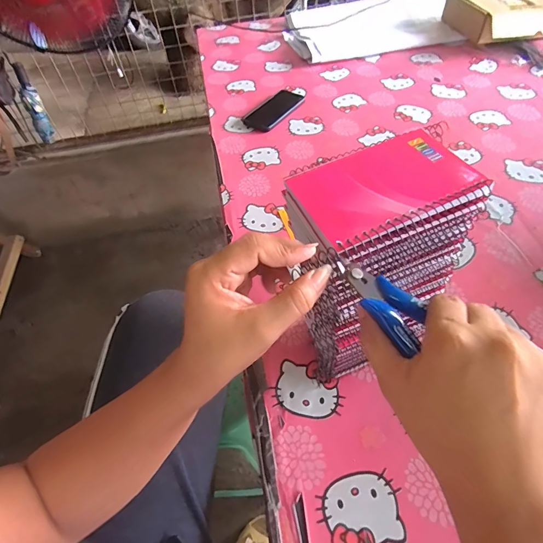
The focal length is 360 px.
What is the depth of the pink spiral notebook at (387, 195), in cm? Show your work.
Edge pixels: (294, 236), (471, 166)
Physical span across the line of sight ≈ 14.4 cm
Span in pixels = √((471 - 294)² + (236 - 166)²) = 190 px
Depth = focal length · physical span / span in pixels = 360 · 14.4 / 190 = 27.3 cm
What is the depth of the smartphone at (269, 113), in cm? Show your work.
Edge pixels: (249, 128), (296, 93)
Physical span across the line of sight ≈ 14.1 cm
Span in pixels = √((296 - 249)² + (128 - 93)²) = 59 px
Depth = focal length · physical span / span in pixels = 360 · 14.1 / 59 = 86.0 cm
